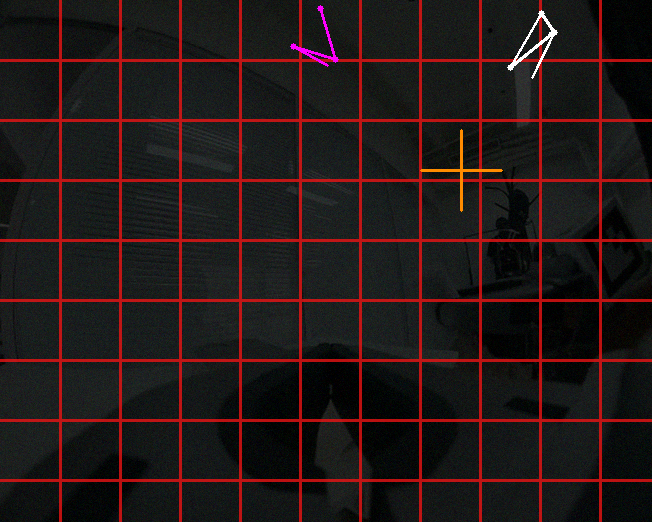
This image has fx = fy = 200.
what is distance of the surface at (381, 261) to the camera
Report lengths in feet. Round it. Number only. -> 5
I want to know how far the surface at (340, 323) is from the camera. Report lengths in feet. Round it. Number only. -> 3
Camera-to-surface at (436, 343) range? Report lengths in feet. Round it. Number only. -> 7
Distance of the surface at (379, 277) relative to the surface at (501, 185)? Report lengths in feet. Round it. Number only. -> 10
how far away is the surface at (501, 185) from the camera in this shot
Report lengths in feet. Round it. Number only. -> 8
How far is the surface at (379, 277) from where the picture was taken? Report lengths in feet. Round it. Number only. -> 5
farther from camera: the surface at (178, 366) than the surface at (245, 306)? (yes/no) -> no
